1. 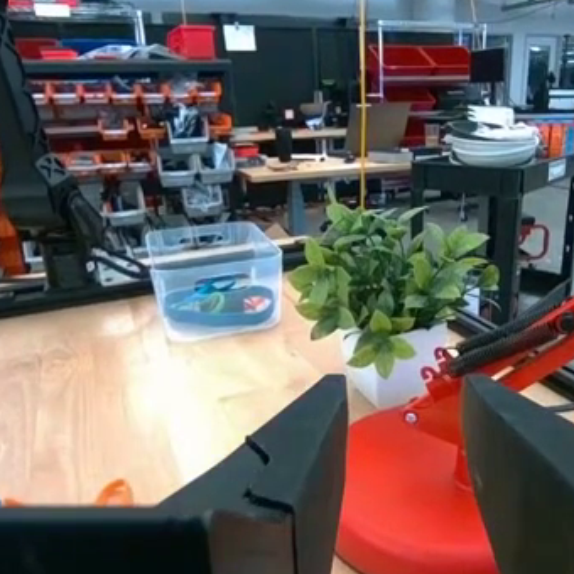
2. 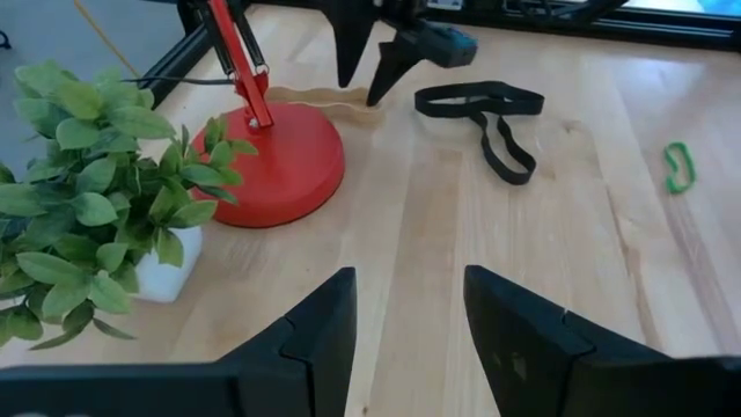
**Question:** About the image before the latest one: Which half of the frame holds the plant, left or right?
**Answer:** Right

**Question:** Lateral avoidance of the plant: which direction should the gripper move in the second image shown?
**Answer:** Right

